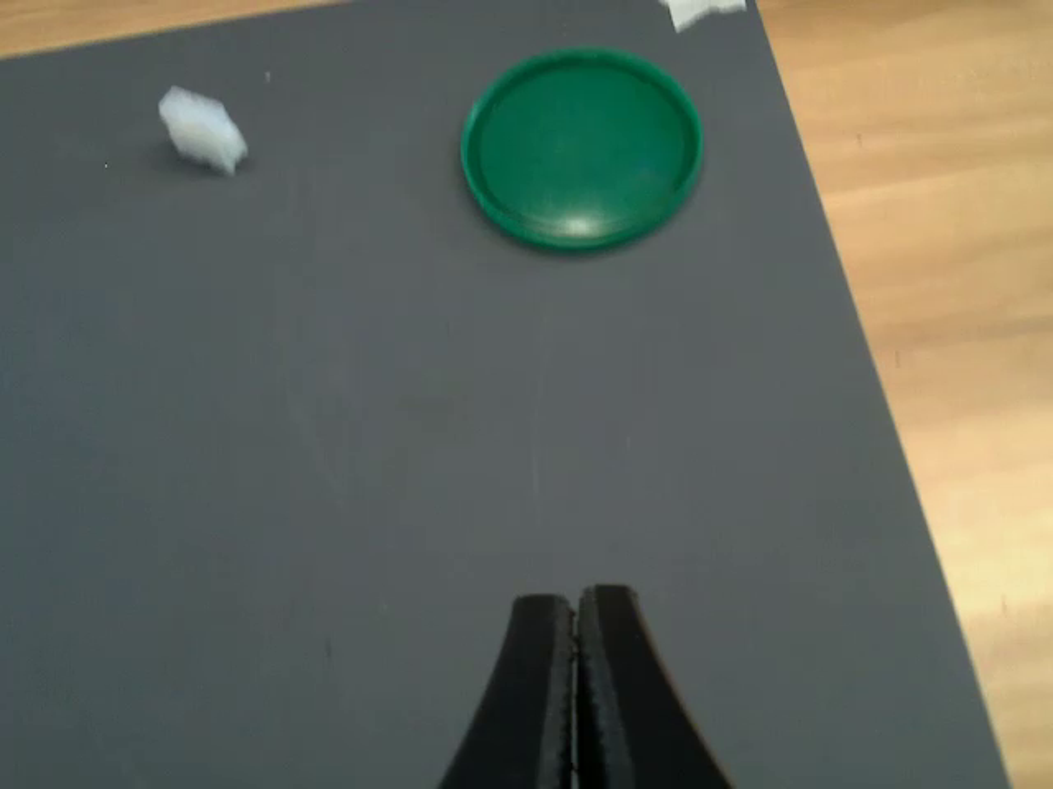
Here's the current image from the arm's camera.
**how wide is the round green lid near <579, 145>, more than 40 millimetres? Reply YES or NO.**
YES

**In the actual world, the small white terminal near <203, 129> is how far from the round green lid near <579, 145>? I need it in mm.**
Around 138 millimetres.

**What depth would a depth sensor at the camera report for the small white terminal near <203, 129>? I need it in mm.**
366 millimetres from the camera.

